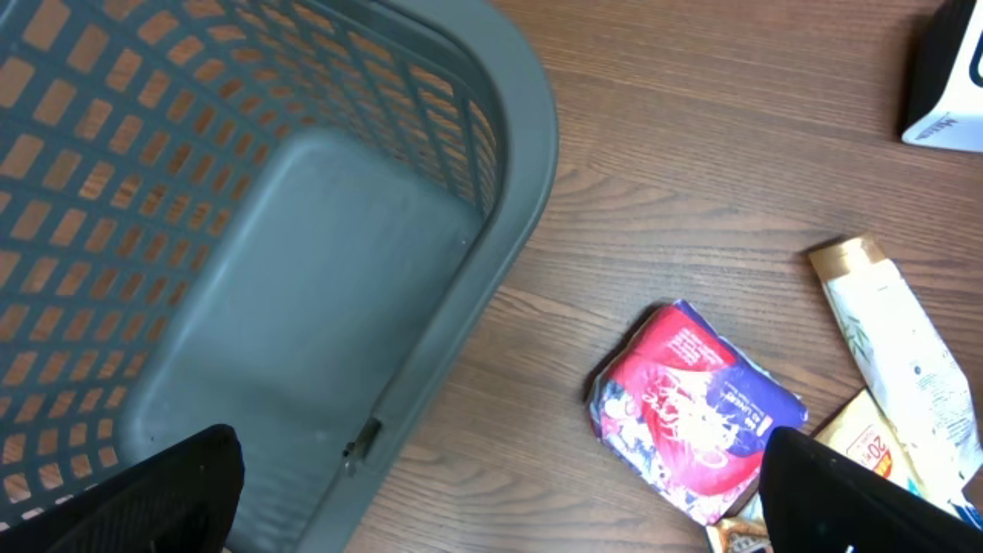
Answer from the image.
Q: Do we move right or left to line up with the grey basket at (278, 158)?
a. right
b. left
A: b
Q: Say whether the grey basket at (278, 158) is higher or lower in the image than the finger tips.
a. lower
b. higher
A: b
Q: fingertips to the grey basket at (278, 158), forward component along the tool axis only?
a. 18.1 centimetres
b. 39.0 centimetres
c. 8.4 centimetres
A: b
